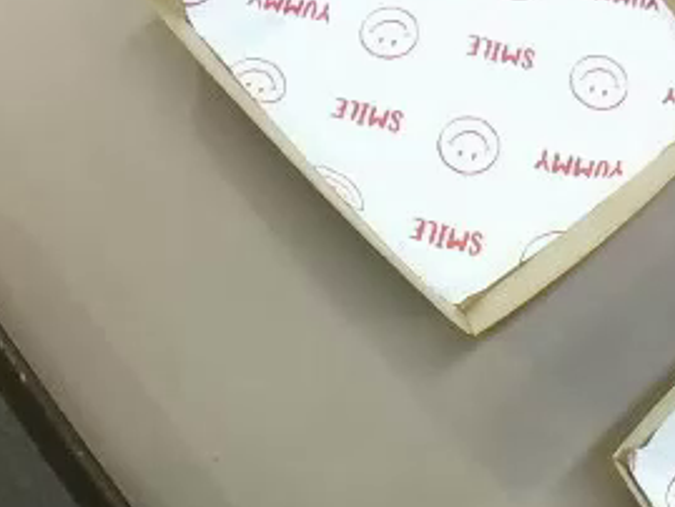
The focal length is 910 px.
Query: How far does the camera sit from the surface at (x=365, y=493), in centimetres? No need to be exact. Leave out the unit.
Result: 24
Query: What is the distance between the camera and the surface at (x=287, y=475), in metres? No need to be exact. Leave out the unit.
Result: 0.24
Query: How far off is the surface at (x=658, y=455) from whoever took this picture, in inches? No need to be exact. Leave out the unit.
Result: 9
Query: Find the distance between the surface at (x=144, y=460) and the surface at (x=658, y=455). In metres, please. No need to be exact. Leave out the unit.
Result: 0.14
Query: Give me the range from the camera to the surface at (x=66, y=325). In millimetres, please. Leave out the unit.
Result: 257
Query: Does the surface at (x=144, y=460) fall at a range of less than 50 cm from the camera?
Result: yes
